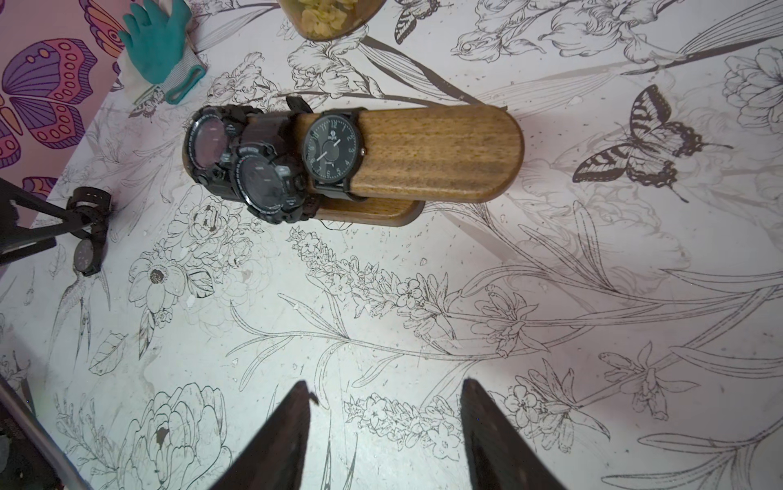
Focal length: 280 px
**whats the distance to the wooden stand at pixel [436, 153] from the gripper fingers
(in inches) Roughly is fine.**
Approximately 5 inches.

